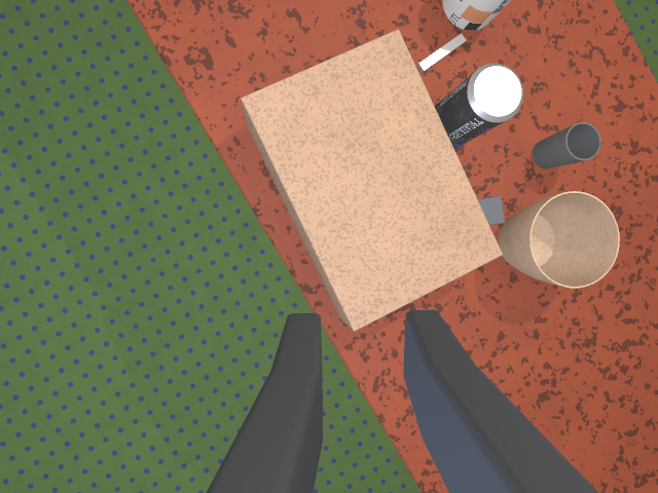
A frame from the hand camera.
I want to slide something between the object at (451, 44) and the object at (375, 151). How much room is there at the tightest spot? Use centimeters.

4.4

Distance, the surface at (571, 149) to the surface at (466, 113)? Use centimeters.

19.1

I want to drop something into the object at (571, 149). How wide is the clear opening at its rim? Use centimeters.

3.7

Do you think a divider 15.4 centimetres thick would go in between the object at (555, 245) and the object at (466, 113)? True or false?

False.

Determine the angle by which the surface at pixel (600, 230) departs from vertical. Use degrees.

5

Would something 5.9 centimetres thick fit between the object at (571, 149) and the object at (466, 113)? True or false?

True.

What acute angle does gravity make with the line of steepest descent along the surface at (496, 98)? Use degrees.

90

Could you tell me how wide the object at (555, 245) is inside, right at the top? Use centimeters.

9.4

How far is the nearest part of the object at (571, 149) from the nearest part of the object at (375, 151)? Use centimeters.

12.4

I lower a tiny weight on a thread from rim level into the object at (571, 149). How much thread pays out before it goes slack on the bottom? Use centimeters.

6.3

